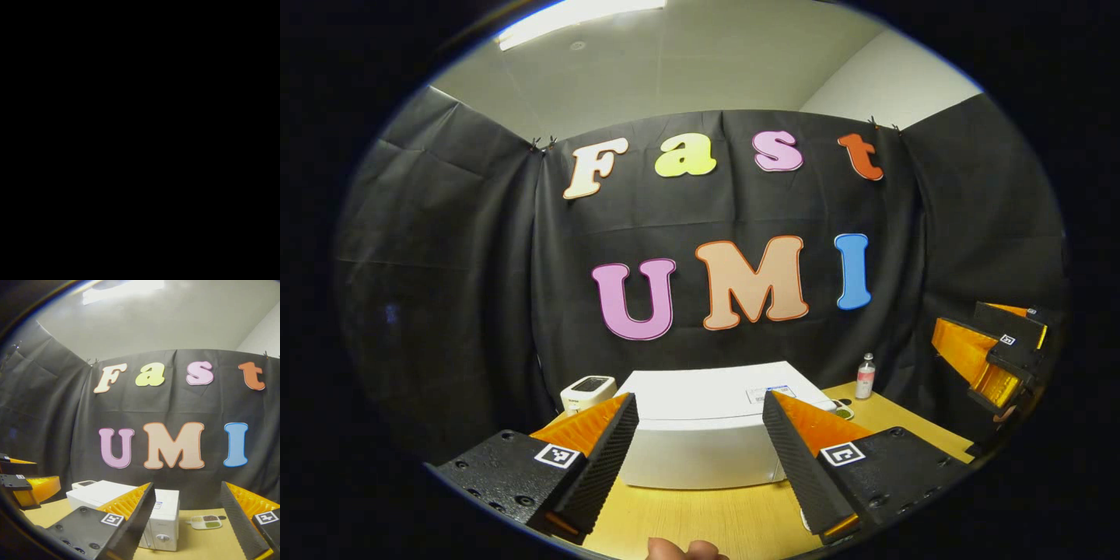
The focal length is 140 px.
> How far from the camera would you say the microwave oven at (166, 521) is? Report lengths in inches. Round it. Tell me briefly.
From the viewpoint of this photo, the microwave oven at (166, 521) is 11 inches away.
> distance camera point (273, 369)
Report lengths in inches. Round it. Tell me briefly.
Seen from the camera, point (273, 369) lies at a depth of 23 inches.
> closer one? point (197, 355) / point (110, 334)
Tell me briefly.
Comparing point (197, 355) and point (110, 334), the smaller distance from the camera belongs to point (197, 355).
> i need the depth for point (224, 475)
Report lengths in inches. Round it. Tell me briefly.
Point (224, 475) has a depth from the camera of 24 inches.
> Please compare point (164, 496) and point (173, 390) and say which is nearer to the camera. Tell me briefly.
Comparing point (164, 496) with point (173, 390), the nearer to the camera is point (164, 496).
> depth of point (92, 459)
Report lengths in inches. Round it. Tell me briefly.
From the viewpoint of this photo, point (92, 459) is 37 inches away.
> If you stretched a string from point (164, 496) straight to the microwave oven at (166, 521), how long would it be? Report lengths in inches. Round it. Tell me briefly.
The Euclidean distance from point (164, 496) to the microwave oven at (166, 521) measures 7 inches.
